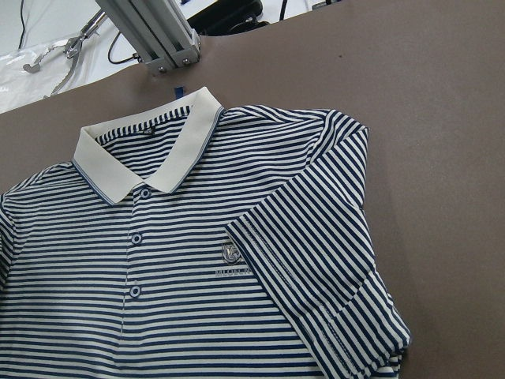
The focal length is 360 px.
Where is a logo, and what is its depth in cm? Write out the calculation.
Location: (232, 257)
Edges: (227, 243), (234, 264)
Size in pixels = √((234 - 227)² + (264 - 243)²) = 22 px
True size ≈ 2.1 cm
Depth = focal length × true size / size in pixels = 360 × 2.1 / 22 = 34.4 cm
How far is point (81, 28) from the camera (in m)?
0.742
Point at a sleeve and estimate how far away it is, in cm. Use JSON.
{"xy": [304, 242], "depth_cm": 30.6}
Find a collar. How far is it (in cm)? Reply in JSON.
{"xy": [111, 179], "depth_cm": 39.9}
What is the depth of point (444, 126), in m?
0.315
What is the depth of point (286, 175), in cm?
34.4
